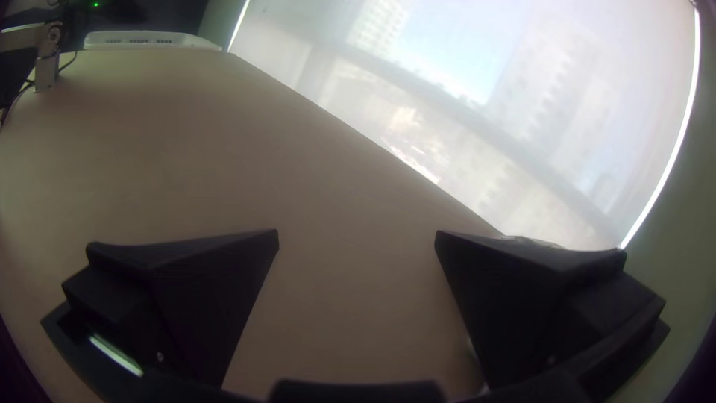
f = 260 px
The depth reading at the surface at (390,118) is 79.0 cm.
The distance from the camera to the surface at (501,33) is 56.1 cm.
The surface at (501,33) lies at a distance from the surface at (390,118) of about 43.6 cm.
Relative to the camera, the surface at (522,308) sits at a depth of 5.0 cm.
